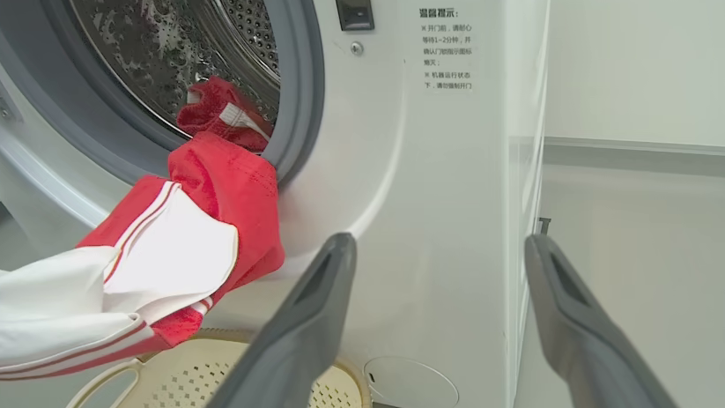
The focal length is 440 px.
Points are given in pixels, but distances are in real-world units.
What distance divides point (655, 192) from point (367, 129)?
734 mm

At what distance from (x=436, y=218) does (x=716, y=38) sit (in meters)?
0.67

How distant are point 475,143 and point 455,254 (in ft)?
0.31

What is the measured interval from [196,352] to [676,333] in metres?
0.61

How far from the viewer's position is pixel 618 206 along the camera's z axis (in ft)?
2.48

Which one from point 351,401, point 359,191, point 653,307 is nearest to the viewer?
point 359,191

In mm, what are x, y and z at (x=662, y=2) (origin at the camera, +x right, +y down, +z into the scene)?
(472, -323, 637)

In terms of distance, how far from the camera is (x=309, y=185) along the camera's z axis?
0.36 meters

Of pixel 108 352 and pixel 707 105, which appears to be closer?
pixel 108 352

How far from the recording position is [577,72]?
2.464 ft

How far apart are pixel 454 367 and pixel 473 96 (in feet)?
0.89

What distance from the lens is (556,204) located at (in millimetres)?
796

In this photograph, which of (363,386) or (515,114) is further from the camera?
(363,386)

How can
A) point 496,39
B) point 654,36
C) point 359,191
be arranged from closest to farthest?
point 496,39 < point 359,191 < point 654,36

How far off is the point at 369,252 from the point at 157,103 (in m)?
0.31

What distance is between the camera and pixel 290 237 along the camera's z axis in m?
0.40

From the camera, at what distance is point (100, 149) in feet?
1.44

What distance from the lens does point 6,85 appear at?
432 millimetres

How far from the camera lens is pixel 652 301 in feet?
1.85

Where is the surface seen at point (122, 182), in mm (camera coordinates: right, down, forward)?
(-232, -19, 453)

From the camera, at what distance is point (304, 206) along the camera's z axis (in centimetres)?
37.3

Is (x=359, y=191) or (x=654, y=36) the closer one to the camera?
(x=359, y=191)

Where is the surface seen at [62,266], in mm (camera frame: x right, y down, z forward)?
(-178, 38, 276)
